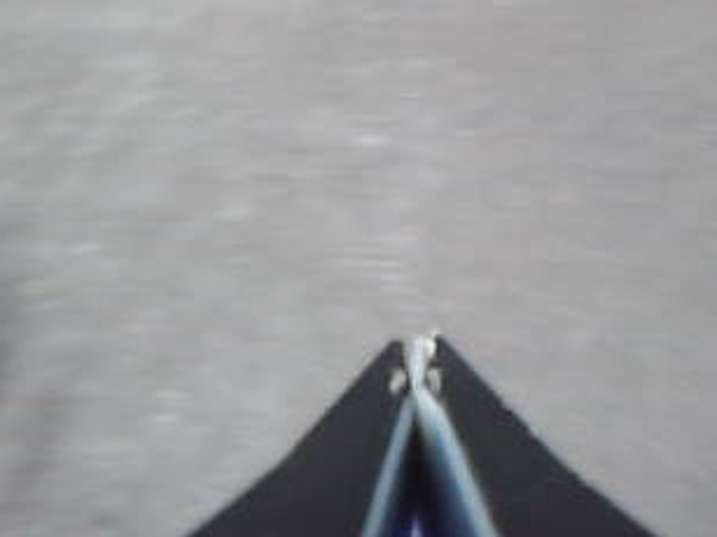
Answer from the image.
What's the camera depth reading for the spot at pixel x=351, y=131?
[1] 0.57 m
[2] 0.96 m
[1]
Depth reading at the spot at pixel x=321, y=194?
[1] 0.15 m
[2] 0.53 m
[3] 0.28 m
[2]
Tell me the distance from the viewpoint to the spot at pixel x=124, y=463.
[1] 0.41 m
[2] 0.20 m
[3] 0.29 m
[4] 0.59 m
[1]
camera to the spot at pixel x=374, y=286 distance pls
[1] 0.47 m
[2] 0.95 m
[1]
